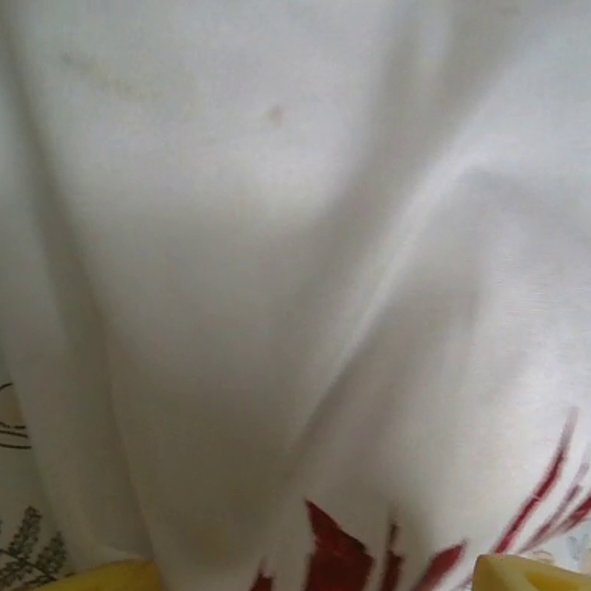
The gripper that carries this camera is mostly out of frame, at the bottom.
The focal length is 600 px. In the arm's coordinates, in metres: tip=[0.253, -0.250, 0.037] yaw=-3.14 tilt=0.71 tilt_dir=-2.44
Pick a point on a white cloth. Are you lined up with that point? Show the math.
White cloth: pixel (366, 285)
Spot straight below the gripper: (296, 571)
Error right in the picture ≈ 0.017 m
Error up in the picture ≈ 0.048 m
Picture right, in the arm's axes = (cos(yaw), sin(yaw)) = (cos(-3.14), sin(-3.14)) = (-1.000, -0.002)
Picture up, in the arm's axes = (-sin(yaw), cos(yaw)) = (0.002, -1.000)
Move = error right · picture right + error up · picture up = 0.017 · (-1.000, -0.002) + 0.048 · (0.002, -1.000) = (-0.017, -0.048) m
Goal = tip + move = (0.253, -0.250) + (-0.017, -0.048) = (0.236, -0.298) m
Length of the move = √((-0.017)² + (-0.048)²) = 0.051 m
Lined up (within 0.02 m)? 0.051 ≥ 0.02, so no
